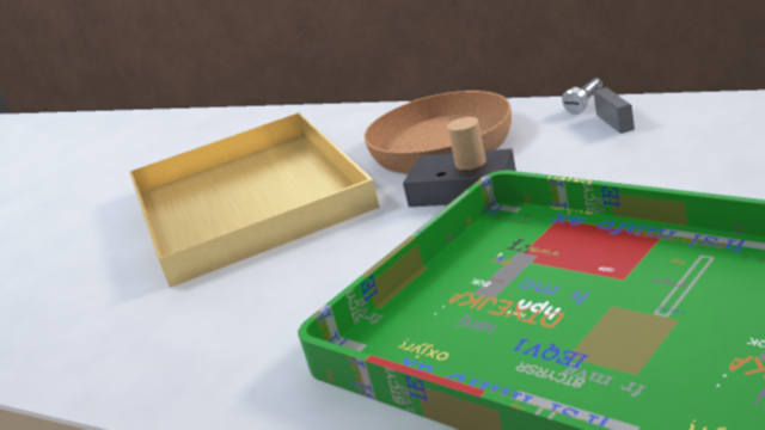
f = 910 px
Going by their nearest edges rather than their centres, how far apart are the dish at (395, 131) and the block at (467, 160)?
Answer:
Roughly 5 millimeters.
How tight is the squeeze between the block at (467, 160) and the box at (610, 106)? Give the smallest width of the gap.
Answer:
Roughly 97 millimeters.
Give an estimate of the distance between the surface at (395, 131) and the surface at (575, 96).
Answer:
Roughly 175 millimeters.
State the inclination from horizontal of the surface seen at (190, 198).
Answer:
Roughly 0°.
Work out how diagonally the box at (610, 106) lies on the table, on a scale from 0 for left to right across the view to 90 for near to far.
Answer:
Roughly 79°.
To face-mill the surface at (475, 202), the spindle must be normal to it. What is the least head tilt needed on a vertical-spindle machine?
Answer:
Roughly 90°.
